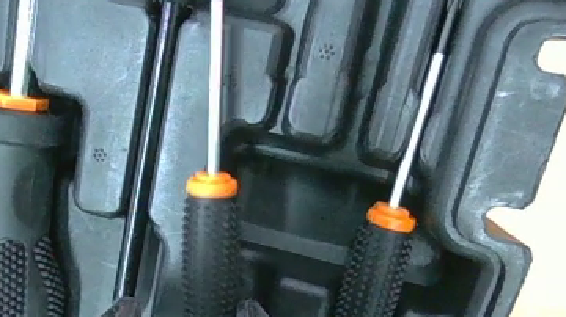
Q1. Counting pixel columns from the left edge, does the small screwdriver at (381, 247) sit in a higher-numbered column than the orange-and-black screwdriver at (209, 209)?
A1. yes

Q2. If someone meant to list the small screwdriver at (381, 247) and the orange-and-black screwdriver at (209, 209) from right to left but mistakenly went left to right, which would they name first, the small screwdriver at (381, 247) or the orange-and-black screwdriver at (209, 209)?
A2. the orange-and-black screwdriver

